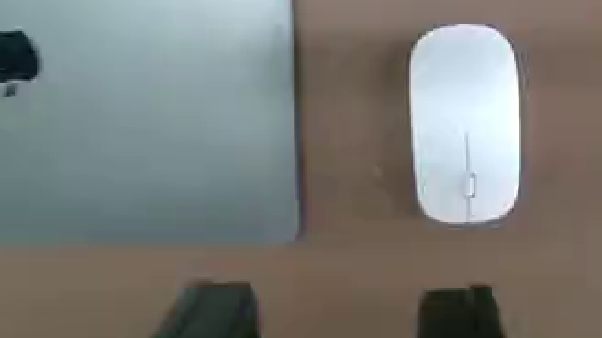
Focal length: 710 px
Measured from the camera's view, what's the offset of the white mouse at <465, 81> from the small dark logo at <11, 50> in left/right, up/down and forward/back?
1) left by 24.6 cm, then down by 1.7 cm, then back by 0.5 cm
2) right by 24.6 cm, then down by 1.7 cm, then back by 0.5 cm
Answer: 2
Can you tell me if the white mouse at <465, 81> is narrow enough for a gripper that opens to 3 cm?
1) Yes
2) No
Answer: 2
